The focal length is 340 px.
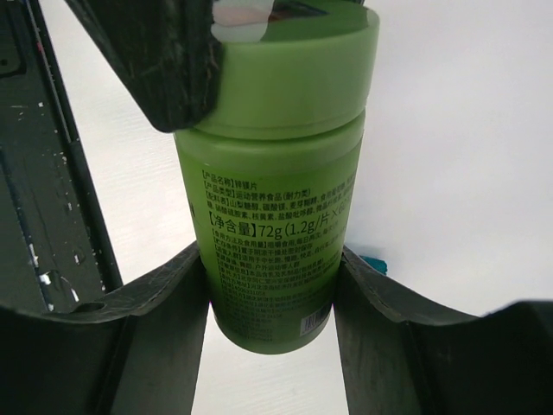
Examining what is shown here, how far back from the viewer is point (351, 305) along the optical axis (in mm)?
105

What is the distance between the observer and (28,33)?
330 millimetres

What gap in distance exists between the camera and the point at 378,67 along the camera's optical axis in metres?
0.355

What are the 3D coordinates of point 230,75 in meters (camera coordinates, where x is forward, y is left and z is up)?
(0.063, 0.009, 0.025)

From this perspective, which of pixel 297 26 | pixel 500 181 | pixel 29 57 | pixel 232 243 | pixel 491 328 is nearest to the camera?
pixel 491 328

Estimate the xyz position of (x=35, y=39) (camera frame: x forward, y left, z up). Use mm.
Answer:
(333, 241, 167)

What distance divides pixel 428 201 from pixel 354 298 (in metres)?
0.301

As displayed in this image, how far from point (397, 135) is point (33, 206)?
0.384 meters

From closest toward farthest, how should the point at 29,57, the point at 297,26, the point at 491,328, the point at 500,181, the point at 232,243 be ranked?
the point at 491,328
the point at 297,26
the point at 232,243
the point at 29,57
the point at 500,181

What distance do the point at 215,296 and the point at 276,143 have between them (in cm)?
6.5

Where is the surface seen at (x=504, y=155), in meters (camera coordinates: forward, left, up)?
(0.368, -0.249, 0.057)

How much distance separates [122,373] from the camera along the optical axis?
0.063m

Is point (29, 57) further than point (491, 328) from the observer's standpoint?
Yes

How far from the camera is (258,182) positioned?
7.7 cm

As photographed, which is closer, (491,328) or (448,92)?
(491,328)

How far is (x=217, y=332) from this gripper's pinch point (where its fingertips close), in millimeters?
248

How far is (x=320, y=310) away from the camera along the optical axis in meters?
0.116

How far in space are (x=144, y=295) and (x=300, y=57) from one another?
66 millimetres

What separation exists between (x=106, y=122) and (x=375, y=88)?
0.918 feet

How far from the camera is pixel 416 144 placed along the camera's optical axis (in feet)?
1.186

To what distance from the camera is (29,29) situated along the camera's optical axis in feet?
1.089

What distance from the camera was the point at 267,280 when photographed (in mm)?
97

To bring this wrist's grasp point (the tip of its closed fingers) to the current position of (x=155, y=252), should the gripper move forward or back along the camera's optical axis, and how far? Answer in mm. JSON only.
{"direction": "forward", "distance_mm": 201}

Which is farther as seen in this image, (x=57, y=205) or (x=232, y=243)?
(x=57, y=205)

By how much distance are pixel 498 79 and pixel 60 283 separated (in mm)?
512

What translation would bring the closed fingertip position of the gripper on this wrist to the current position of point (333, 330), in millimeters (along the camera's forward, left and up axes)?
(218, -63, -116)

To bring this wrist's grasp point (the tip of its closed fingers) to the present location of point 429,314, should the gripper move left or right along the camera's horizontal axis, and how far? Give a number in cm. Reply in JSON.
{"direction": "right", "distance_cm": 3.5}
